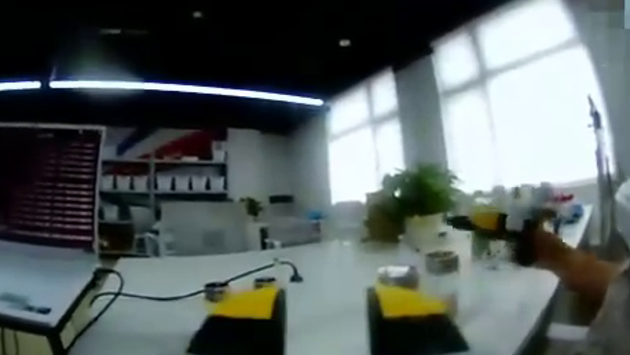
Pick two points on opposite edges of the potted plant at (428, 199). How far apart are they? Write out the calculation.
True size ~ 26.2 cm
Edges: (399, 213), (455, 188)
Apparent size = sqrt((455 - 399)**2 + (213 - 188)**2) = 61 px
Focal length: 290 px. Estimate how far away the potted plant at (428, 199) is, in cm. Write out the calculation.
Depth = focal length * true size / apparent size = 290 * 26.2 / 61 = 124.6 cm
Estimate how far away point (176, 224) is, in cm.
151.7
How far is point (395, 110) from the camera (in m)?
3.657
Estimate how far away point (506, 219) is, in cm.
36.8
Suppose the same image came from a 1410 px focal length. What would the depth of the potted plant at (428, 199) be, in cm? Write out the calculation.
Depth = focal length * true size / apparent size = 1410 * 26.2 / 61 = 605.6 cm
